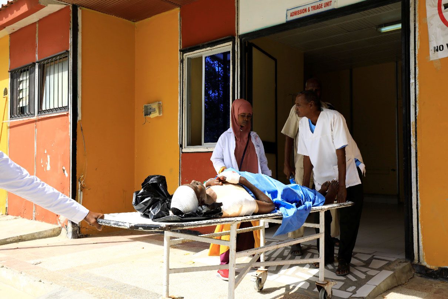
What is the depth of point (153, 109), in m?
6.461
